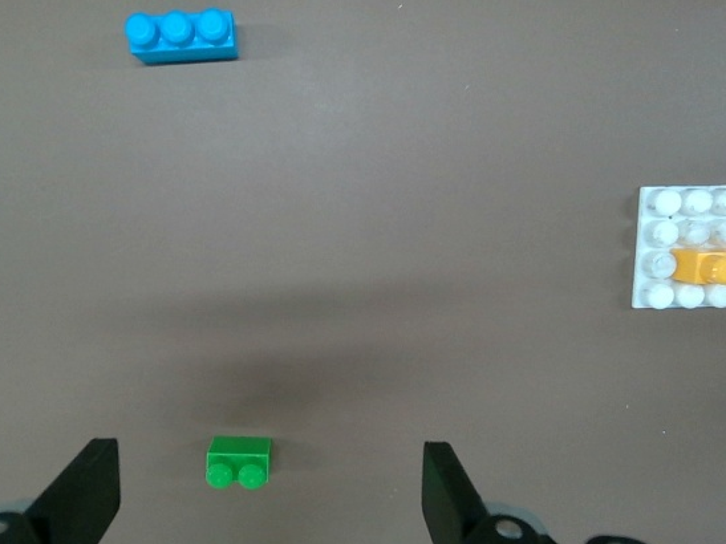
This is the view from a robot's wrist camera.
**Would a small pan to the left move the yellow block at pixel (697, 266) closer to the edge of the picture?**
Yes.

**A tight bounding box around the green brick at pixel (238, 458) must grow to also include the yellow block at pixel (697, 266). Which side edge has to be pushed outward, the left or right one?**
Right.

